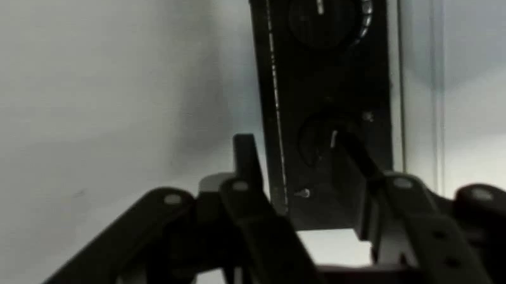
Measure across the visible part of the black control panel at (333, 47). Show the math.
Real size ~ 4.9 cm
Edge pixels: (256, 54), (388, 43)
Apparent size = sqrt((388 - 256)**2 + (54 - 43)**2) = 132 px
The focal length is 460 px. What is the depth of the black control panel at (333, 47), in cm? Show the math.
Distance = focal length * real size / apparent size = 460 * 4.9 / 132 = 17.1 cm
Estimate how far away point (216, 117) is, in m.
0.178
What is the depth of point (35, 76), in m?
0.118
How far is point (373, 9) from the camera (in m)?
0.170
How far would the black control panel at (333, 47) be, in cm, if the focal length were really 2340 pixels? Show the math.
Distance = focal length * real size / apparent size = 2340 * 4.9 / 132 = 86.9 cm
